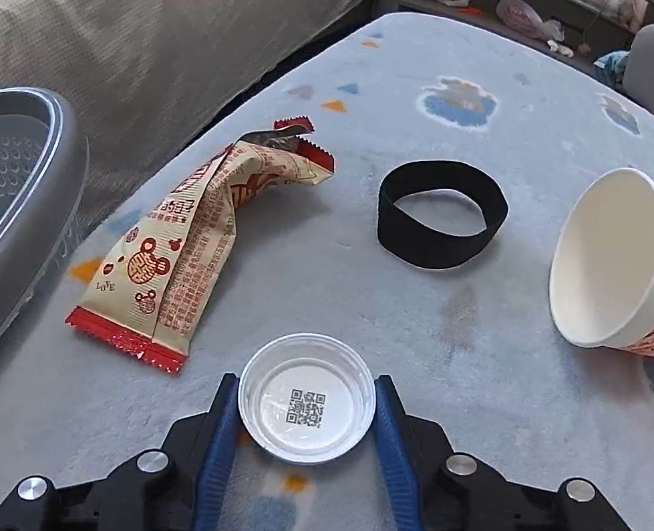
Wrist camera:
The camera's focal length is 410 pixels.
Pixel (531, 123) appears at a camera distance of 26.8 cm.
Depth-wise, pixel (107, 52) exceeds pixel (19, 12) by 15.5 cm.
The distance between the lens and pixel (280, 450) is 10.6 cm.
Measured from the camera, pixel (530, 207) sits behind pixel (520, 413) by 7.3 cm.
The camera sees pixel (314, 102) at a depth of 24.1 cm.
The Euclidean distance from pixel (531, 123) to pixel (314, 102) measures 16.3 cm.
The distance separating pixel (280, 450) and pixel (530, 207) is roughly 17.7 cm.
